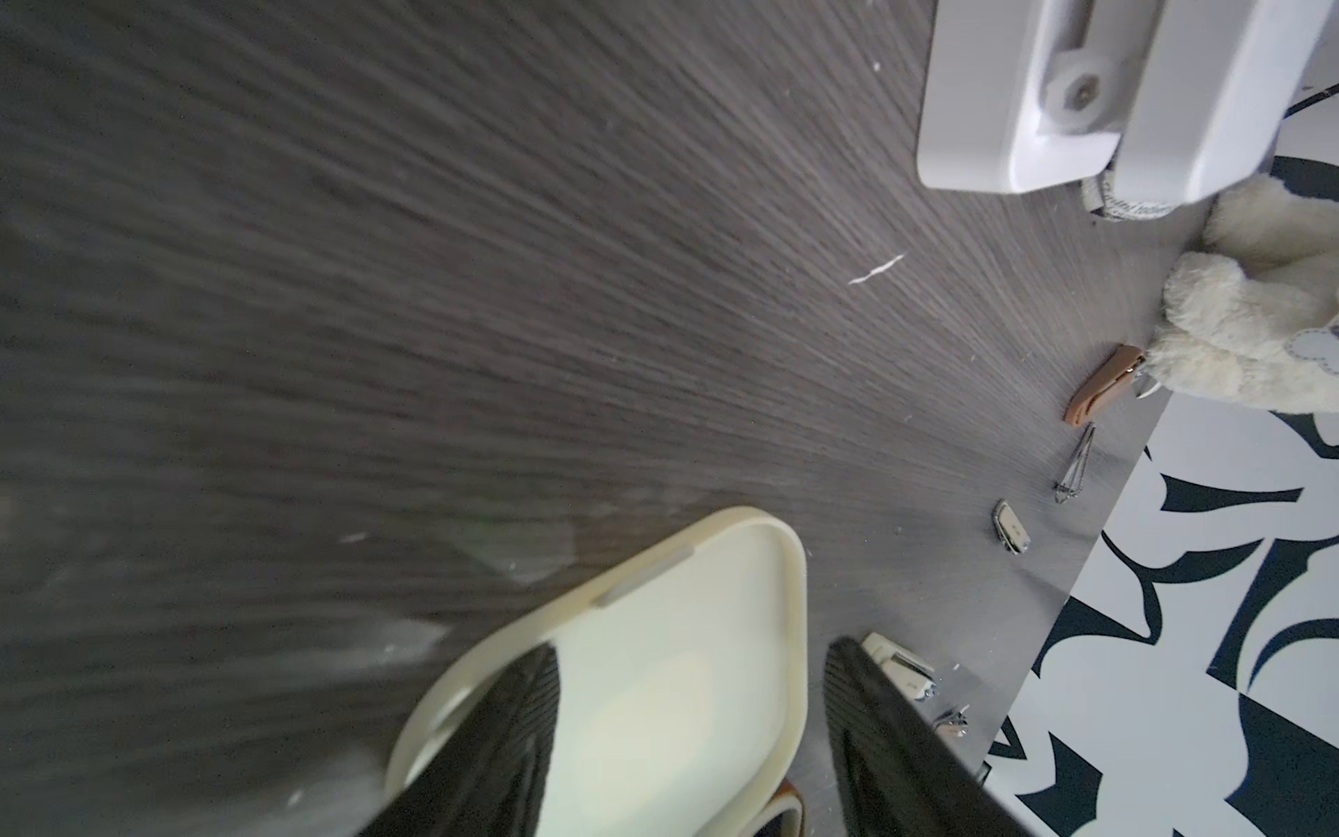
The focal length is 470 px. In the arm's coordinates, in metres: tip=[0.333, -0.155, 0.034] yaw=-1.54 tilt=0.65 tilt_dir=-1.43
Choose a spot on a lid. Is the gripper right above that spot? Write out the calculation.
Lid: at (674, 652)
Going straight down, the gripper lands at: (640, 618)
Gap right in the image ≈ 0.009 m
Gap up in the image ≈ -0.015 m
Image right, in the arm's axes = (cos(yaw), sin(yaw)) = (cos(-1.54), sin(-1.54)) = (0.031, -1.000)
Image up, in the arm's axes = (-sin(yaw), cos(yaw)) = (1.000, 0.031)
Move = gap right × image right + gap up × image up = 0.009 × (0.031, -1.000) + (-0.015) × (1.000, 0.031) = (-0.015, -0.009) m
Goal = tip + move = (0.333, -0.155) + (-0.015, -0.009) = (0.318, -0.164) m
Length of the move = √((-0.015)² + (-0.009)²) = 0.017 m
Lined up (within 0.02 m)? 0.017 < 0.02, so yes
